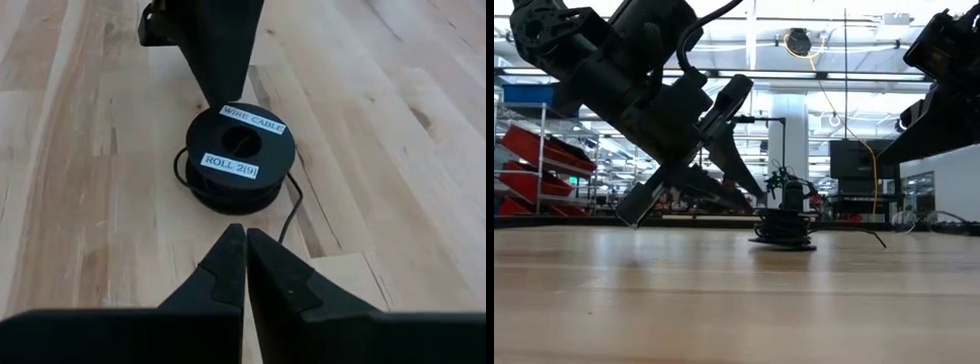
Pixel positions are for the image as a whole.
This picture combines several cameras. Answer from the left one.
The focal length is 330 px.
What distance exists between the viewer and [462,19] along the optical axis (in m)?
0.408

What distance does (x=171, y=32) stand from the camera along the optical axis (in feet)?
0.679

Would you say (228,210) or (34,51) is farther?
(34,51)

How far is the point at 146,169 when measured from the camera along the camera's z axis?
226 millimetres

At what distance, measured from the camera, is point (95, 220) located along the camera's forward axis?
0.198 m

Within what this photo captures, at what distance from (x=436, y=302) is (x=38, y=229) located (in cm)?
23.7

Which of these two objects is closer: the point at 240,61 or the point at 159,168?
the point at 240,61

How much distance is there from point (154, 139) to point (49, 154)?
0.249 feet

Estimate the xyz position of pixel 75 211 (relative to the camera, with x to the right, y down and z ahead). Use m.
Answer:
(-0.107, 0.019, 0.200)

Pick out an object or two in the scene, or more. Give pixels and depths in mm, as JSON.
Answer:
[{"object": "small black plastic spool", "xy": [238, 156], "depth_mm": 195}]

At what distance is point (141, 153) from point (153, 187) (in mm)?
33

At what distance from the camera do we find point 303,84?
0.302m

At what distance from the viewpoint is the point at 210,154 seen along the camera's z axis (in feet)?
0.639

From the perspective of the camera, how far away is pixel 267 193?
0.204 m

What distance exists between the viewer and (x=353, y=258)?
204 mm

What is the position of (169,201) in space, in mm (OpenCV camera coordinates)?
(-49, 13, 212)

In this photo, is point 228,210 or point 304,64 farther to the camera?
point 304,64

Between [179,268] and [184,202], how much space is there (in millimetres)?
45
